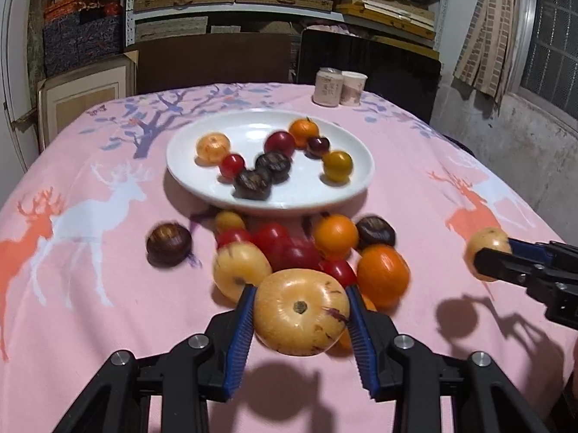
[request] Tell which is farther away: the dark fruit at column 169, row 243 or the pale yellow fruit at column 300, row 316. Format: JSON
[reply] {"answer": "dark fruit"}
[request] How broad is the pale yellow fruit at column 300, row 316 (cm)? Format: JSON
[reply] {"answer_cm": 3.7}
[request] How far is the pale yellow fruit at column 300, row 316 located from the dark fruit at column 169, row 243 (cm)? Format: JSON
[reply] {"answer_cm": 14.9}
